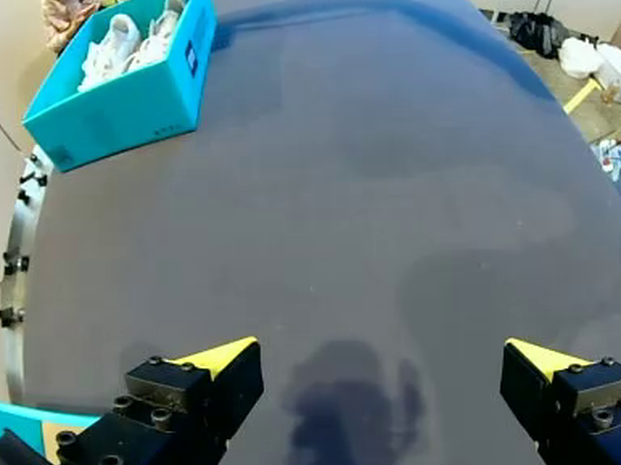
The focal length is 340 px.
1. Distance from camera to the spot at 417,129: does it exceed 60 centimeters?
No
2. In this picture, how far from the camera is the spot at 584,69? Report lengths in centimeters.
Roughly 153.8 centimeters.
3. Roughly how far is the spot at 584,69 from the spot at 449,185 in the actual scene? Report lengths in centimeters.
That's roughly 222.9 centimeters.
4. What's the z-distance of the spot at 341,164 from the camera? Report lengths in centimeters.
It's roughly 44.5 centimeters from the lens.
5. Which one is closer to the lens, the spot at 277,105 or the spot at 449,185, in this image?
The spot at 449,185.
